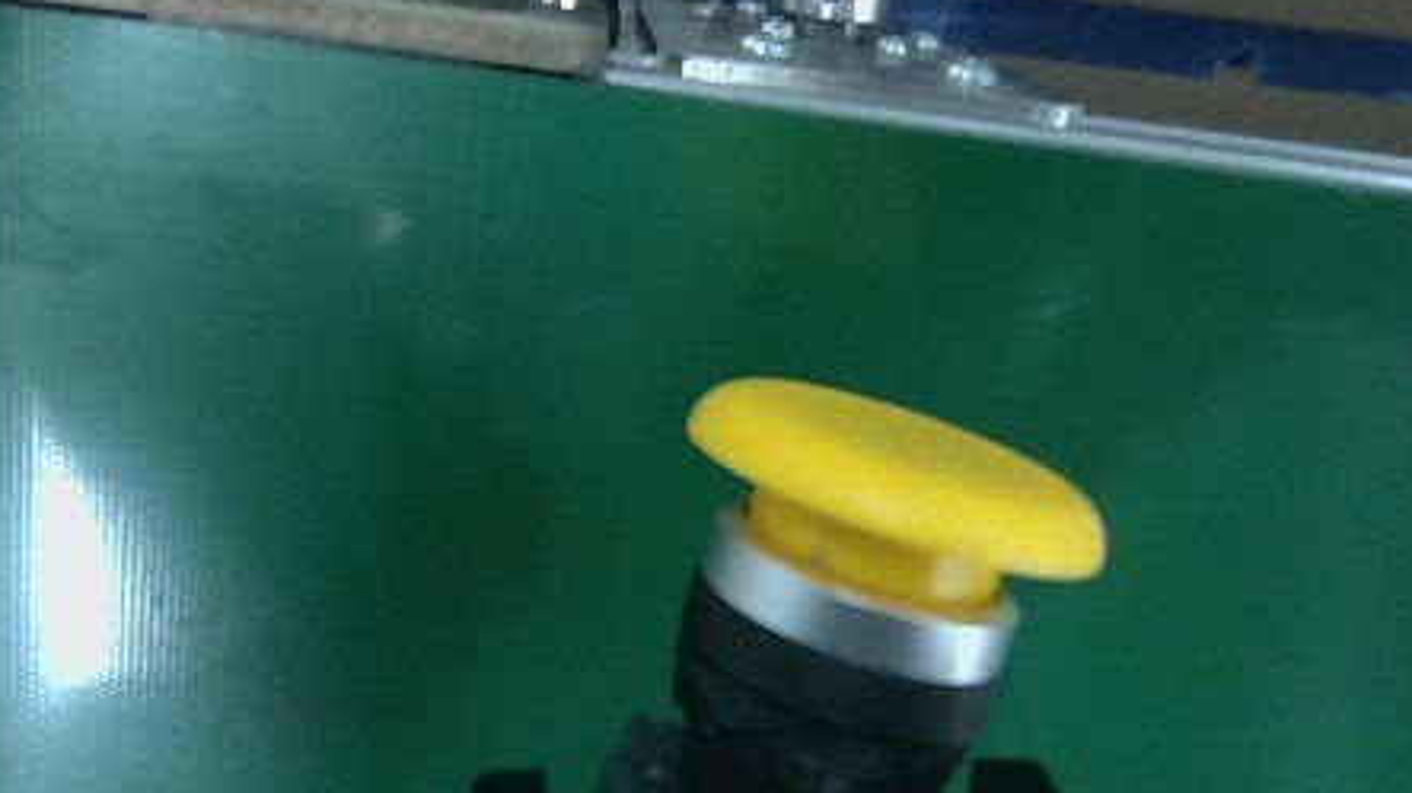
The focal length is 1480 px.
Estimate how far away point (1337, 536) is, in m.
0.186
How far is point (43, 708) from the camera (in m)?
0.183
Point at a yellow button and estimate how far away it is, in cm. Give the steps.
Pixel: (890, 504)
Opposite edges: (689, 429), (1086, 577)
Apparent size = sqrt((1086 - 689)^2 + (577 - 429)^2) = 424 px
True size: about 4.1 cm
Depth = focal length * true size / apparent size = 1480 * 4.1 / 424 = 14.3 cm
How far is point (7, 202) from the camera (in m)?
0.162
